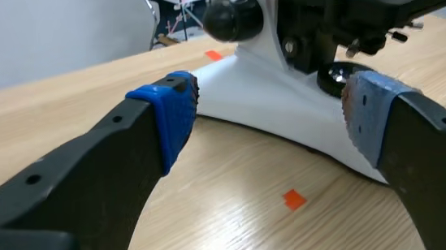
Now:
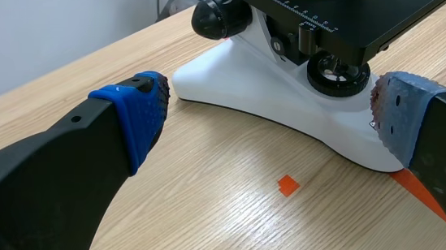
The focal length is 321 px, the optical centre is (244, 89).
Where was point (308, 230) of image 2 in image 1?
[319, 248]
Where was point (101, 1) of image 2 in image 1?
[92, 50]
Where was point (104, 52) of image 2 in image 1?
[96, 69]
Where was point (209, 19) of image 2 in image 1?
[221, 16]
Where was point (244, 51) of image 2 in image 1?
[250, 63]
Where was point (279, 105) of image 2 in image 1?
[287, 112]
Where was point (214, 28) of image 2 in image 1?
[225, 25]
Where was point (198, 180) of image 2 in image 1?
[190, 190]
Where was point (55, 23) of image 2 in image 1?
[41, 65]
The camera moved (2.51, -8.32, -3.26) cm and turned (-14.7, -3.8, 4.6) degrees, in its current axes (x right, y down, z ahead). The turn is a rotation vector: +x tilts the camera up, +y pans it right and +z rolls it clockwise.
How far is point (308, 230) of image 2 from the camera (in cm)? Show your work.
Match in image 1: (319, 248)
Lens distortion: small
Without the rotation = (319, 248) rotated by (14.7, 3.8, -4.6) degrees = (343, 150)
Shift in y = 150 − 230 = -80 px
Pixels from centre = 150 − 89 = 61 px
Depth = (focal length × move down − pixels from centre × move ahead) ÷ shift = (321 × (-8.32) − 61 × (-3.26)) ÷ (-80) = (-2670.72 − (-198.86)) ÷ (-80) = -2471.86 ÷ (-80) = 30.9 cm
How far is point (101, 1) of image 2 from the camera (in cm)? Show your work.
Match in image 1: (92, 50)
Lens distortion: small
Without the rotation = (92, 50) rotated by (14.7, 3.8, -4.6) degrees = (103, -23)
Shift in y = -23 − 1 = -24 px
Pixels from centre = -23 − 89 = -112 px
Depth = (focal length × move down − pixels from centre × move ahead) ÷ shift = (321 × (-8.32) − (-112) × (-3.26)) ÷ (-24) = (-2670.72 − 365.12) ÷ (-24) = -3035.84 ÷ (-24) = 126.5 cm
